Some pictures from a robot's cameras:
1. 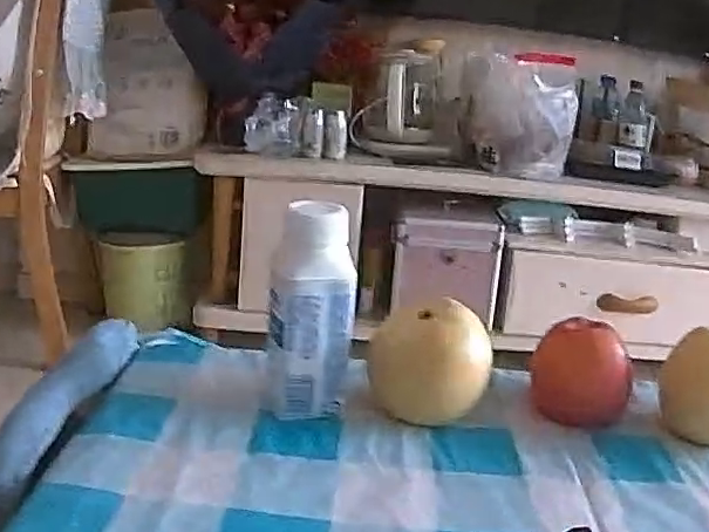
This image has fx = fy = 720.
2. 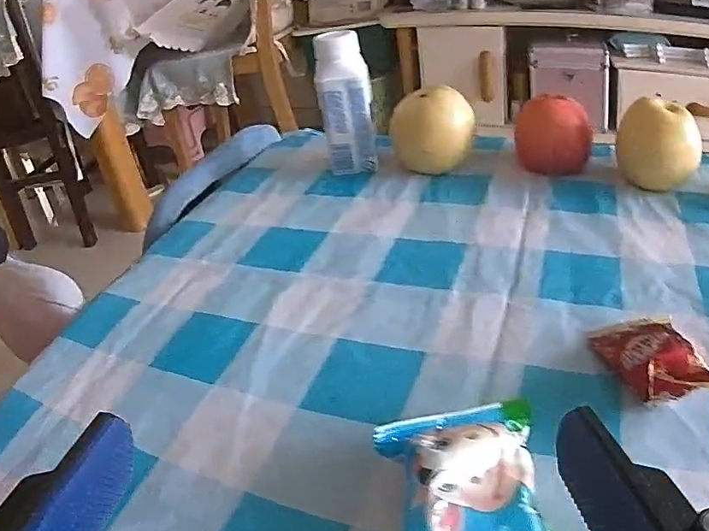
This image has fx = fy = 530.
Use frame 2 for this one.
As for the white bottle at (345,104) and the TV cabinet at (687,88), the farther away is the TV cabinet.
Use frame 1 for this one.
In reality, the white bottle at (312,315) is 52 mm wide.
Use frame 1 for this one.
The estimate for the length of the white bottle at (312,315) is 140 mm.
